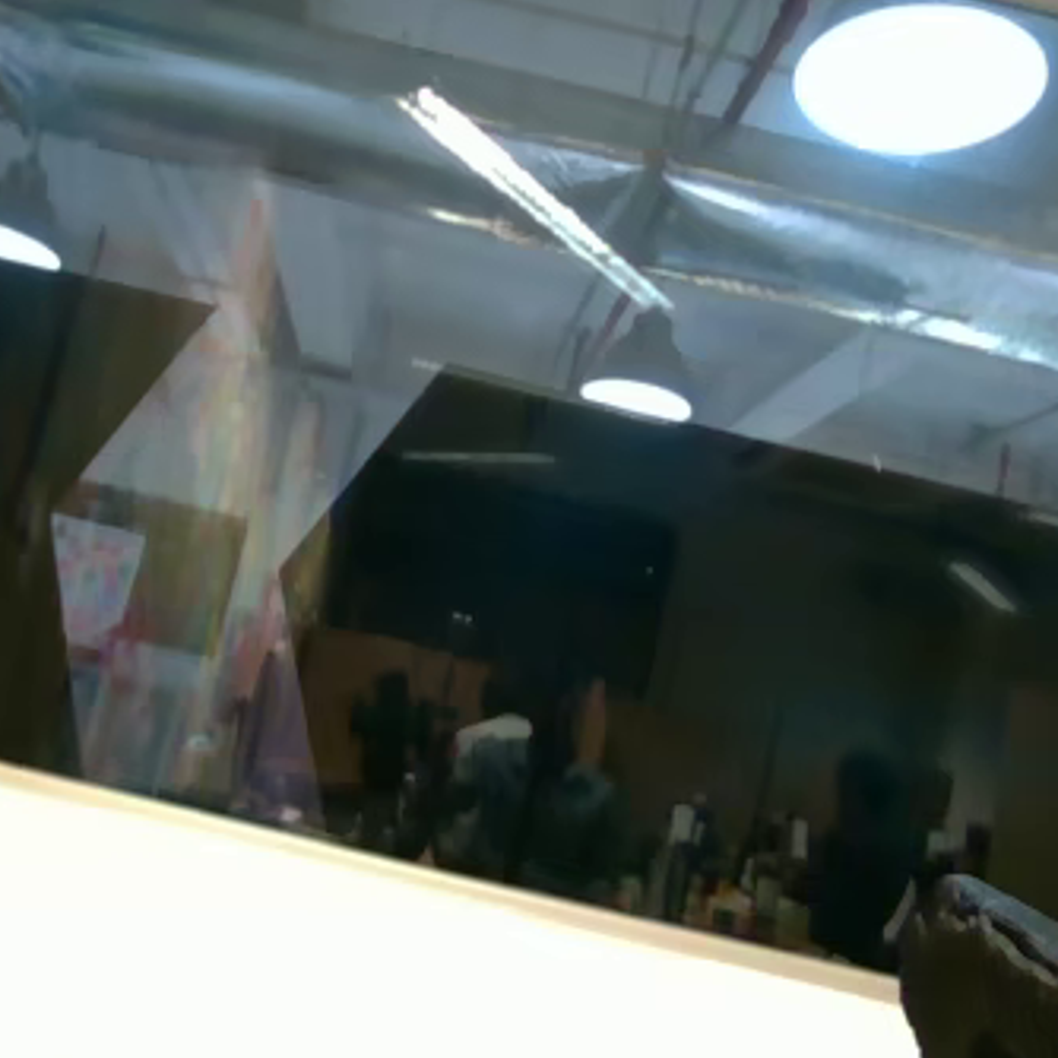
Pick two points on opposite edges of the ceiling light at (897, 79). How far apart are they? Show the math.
Physical size ≈ 22.8 cm
Opposite edges: (796, 79), (1046, 79)
Size in the image = 1046 - 796 = 250 px
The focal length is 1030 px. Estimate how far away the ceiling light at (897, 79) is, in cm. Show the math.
Depth = focal length * physical size / size in the image = 1030 * 22.8 / 250 = 93.9 cm
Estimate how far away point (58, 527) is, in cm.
88.6
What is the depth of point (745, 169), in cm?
92.1
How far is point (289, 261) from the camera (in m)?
0.91
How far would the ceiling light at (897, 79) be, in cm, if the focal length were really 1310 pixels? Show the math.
Depth = focal length * physical size / size in the image = 1310 * 22.8 / 250 = 119.5 cm
